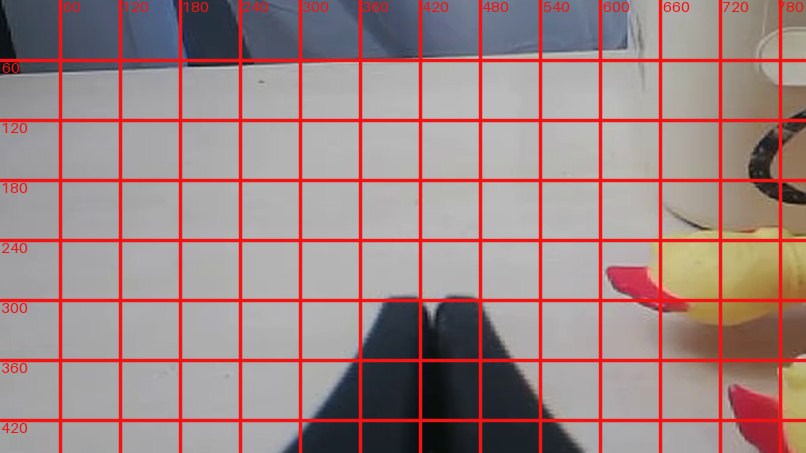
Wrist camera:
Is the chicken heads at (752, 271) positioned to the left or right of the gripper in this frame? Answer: right
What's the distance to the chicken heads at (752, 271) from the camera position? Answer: 0.360 m
